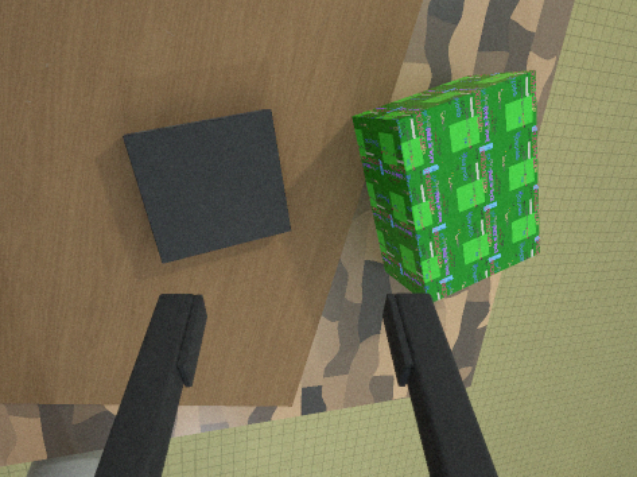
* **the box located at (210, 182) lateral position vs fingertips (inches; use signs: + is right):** -3
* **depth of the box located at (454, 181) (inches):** 13
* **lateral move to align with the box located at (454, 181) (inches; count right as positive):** 6
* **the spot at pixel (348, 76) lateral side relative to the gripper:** right
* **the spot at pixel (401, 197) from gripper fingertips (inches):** 9
